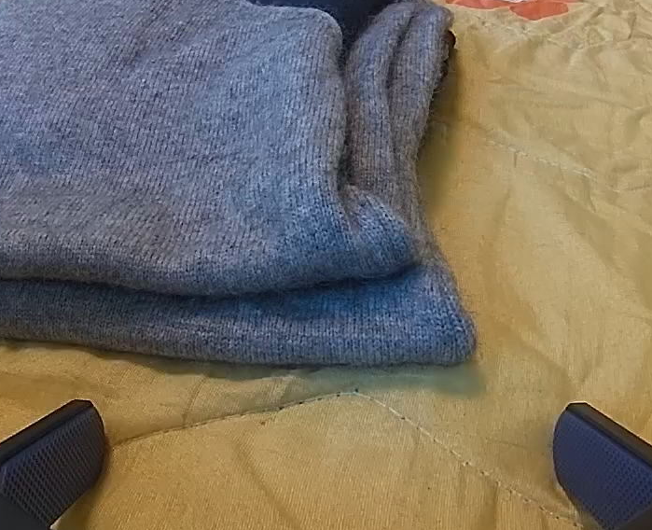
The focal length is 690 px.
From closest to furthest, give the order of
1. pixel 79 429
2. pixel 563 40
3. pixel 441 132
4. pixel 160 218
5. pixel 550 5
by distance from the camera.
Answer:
pixel 79 429 < pixel 160 218 < pixel 441 132 < pixel 563 40 < pixel 550 5

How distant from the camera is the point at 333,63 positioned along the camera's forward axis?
0.641ft

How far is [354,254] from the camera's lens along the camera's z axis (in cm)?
14.9

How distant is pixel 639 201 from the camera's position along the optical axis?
0.214m

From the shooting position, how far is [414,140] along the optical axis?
19.3 centimetres

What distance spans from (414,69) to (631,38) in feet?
0.656

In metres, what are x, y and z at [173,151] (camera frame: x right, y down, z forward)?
(-0.044, -0.033, 0.197)

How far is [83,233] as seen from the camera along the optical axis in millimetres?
159

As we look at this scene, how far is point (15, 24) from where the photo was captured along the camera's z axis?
0.233m

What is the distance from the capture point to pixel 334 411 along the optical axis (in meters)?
0.149

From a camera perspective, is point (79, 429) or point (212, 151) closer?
point (79, 429)

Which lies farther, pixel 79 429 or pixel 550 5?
pixel 550 5

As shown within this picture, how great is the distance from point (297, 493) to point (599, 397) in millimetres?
73

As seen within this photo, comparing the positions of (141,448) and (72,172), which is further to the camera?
(72,172)

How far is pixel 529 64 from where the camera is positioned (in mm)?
305

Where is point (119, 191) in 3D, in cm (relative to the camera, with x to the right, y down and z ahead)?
(-5.7, -2.0, 18.4)

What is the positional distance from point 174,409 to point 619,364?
0.346ft

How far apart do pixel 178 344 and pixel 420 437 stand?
0.058m

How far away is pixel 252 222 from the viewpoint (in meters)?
0.162

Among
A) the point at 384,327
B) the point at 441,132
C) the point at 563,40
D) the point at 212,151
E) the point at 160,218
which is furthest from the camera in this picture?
the point at 563,40

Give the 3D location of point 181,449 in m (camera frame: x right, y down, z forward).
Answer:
(-0.031, 0.039, 0.141)

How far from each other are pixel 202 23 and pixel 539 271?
6.27 inches

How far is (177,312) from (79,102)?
9.0 cm
